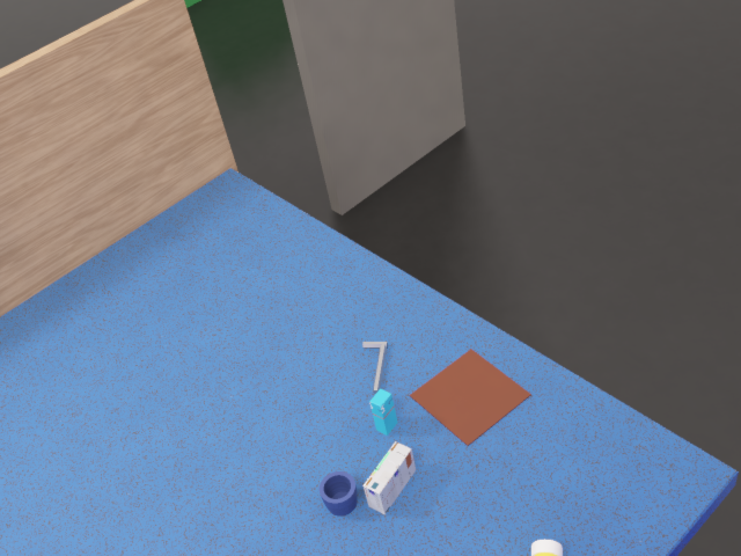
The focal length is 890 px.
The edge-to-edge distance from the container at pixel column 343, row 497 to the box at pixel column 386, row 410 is 78 millimetres.
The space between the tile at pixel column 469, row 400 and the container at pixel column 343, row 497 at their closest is 130 millimetres.
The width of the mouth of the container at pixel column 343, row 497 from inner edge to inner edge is 30 millimetres.
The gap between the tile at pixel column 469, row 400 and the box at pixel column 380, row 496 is 63 millimetres.
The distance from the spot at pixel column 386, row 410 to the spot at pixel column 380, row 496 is 109 millimetres.
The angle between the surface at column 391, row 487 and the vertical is 1°.
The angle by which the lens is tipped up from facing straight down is 47°.
